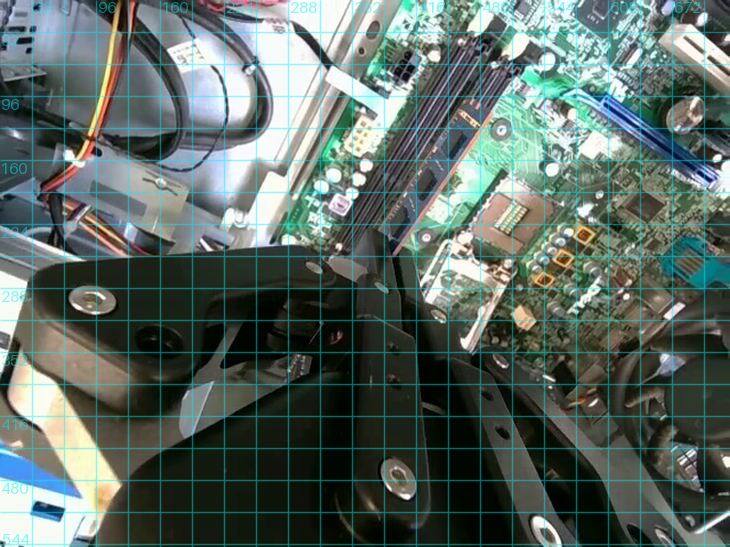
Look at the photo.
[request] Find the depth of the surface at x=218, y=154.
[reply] Approx. 26.6 cm.
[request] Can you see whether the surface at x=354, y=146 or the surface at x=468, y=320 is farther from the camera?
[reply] The surface at x=468, y=320.
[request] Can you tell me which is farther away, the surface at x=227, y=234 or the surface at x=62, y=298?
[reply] The surface at x=227, y=234.
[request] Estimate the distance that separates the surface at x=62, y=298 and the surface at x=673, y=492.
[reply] Approx. 26.4 cm.
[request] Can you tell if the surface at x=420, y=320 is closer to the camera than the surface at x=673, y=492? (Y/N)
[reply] Y.
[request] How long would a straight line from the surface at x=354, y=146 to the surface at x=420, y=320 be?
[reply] Approx. 14.5 cm.
